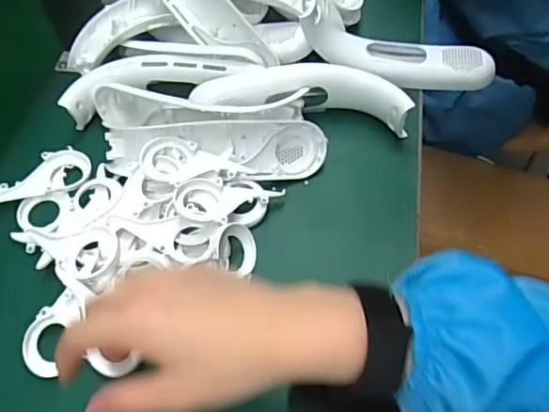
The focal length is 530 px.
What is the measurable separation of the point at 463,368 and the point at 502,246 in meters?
0.497

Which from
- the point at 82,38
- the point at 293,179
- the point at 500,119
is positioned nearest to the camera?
the point at 293,179

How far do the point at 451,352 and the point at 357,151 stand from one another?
260mm

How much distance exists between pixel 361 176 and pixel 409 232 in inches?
2.76

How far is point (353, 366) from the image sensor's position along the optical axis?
26.7cm

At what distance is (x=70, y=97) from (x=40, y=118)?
0.202 ft

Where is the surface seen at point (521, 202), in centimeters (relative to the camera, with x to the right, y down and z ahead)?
(40.8, -0.5, 87.9)

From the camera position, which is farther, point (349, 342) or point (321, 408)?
point (321, 408)

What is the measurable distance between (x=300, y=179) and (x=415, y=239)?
0.113m

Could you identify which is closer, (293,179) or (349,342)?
(349,342)

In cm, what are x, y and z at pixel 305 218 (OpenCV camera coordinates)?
(2.7, 1.1, 46.2)

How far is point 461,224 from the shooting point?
77.4 centimetres

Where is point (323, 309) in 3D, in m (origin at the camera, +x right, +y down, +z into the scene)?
(0.026, 0.055, 0.280)

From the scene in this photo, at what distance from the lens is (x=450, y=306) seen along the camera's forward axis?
0.899 ft

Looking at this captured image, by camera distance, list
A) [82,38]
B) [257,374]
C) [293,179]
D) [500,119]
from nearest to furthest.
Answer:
[257,374] < [293,179] < [82,38] < [500,119]

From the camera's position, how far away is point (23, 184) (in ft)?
1.558

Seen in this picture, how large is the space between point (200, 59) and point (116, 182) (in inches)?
5.48

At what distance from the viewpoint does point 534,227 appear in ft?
2.505

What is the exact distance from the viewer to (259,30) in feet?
1.779

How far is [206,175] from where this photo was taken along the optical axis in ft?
1.466

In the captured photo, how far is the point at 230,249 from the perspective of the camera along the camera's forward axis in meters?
0.436

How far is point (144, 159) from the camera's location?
1.442 feet

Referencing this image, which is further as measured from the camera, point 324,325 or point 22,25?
point 22,25
